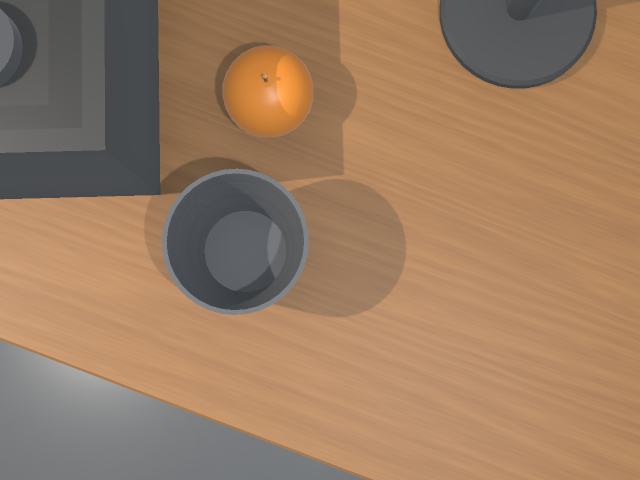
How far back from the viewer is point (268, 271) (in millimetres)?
635

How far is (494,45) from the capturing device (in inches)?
25.22

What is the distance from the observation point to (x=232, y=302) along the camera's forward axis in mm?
582

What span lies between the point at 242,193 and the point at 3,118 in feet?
0.626

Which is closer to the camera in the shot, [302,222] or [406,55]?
[302,222]

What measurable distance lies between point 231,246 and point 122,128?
0.478ft

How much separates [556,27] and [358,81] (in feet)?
0.483

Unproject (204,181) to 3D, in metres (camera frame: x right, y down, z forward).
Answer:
(-0.072, -0.037, 0.560)

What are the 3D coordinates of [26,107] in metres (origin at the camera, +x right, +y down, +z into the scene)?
(-0.212, -0.096, 0.646)

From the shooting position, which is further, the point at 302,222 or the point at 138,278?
the point at 138,278

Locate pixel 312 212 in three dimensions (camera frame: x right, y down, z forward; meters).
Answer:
(-0.005, -0.020, 0.643)

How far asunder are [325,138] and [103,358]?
223mm

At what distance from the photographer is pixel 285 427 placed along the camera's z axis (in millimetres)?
629

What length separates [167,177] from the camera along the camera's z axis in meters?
0.645

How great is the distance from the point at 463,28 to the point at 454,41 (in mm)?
12

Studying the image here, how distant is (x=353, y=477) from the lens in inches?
56.43

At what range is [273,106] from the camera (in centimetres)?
59.4

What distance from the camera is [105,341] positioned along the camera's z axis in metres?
0.634

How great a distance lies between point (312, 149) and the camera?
64.7 centimetres

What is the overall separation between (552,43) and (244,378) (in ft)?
1.068
